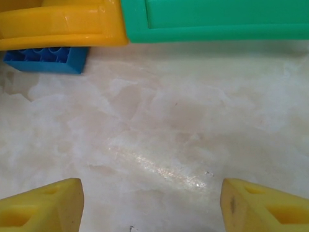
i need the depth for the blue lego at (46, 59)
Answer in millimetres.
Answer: About 194 millimetres from the camera.
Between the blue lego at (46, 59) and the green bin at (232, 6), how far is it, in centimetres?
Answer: About 14.3 centimetres.
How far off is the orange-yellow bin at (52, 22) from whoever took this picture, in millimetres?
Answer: Estimated at 171 millimetres.
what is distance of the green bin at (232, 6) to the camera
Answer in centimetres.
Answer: 13.4 centimetres or so.
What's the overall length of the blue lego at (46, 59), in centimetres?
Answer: 6.8 centimetres or so.
